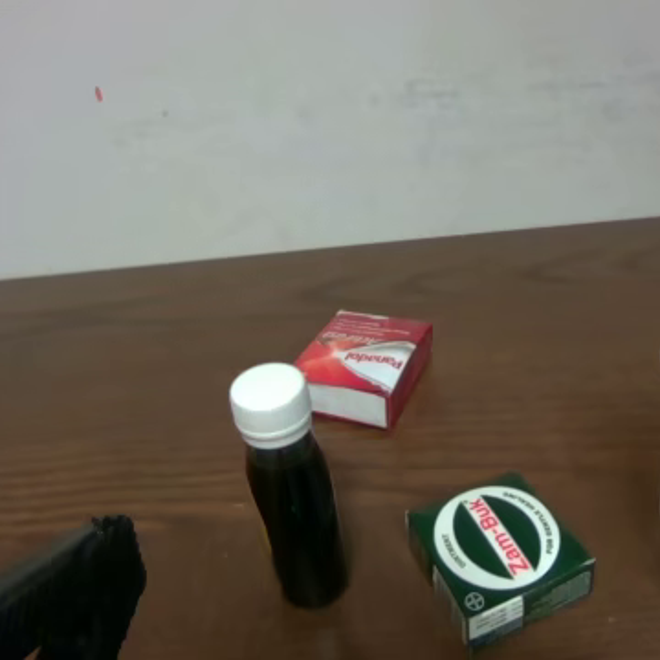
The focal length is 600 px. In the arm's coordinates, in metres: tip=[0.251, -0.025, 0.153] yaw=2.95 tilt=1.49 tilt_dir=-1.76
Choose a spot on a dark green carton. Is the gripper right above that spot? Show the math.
Dark green carton: pixel (506, 565)
Spot straight below the gripper: below the image
Offset right in the image ≈ 0.036 m
Offset up in the image ≈ 0.100 m
Image right, in the arm's axes = (cos(yaw), sin(yaw)) = (cos(2.95), sin(2.95)) = (-0.982, 0.190)
Image up, in the arm's axes = (-sin(yaw), cos(yaw)) = (-0.190, -0.982)
Move = offset right × image right + offset up × image up = 0.036 × (-0.982, 0.190) + 0.100 × (-0.190, -0.982) = (-0.054, -0.091) m
Goal = tip + move = (0.251, -0.025) + (-0.054, -0.091) = (0.197, -0.116) m
Distance to move = √((-0.054)² + (-0.091)²) = 0.106 m
Lined up (within 0.02 m)? 0.106 ≥ 0.02, so no
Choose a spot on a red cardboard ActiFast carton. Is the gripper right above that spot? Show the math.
Red cardboard ActiFast carton: pixel (363, 358)
Spot straight below the gripper: below the image
Offset right in the image ≈ -0.034 m
Offset up in the image ≈ 0.250 m
Image right, in the arm's axes = (cos(yaw), sin(yaw)) = (cos(2.95), sin(2.95)) = (-0.982, 0.190)
Image up, in the arm's axes = (-sin(yaw), cos(yaw)) = (-0.190, -0.982)
Move = offset right × image right + offset up × image up = -0.034 × (-0.982, 0.190) + 0.250 × (-0.190, -0.982) = (-0.014, -0.252) m
Goal = tip + move = (0.251, -0.025) + (-0.014, -0.252) = (0.237, -0.277) m
Distance to move = √((-0.014)² + (-0.252)²) = 0.252 m
Lined up (within 0.02 m)? 0.252 ≥ 0.02, so no
